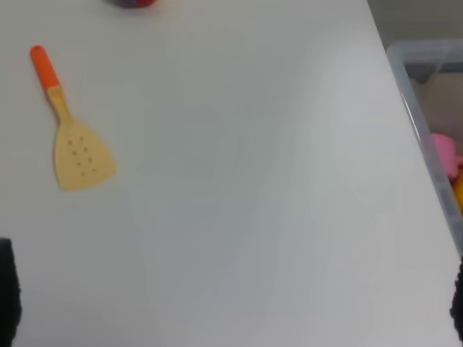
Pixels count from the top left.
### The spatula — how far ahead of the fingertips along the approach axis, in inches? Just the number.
13.1

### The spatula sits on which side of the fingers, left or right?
left

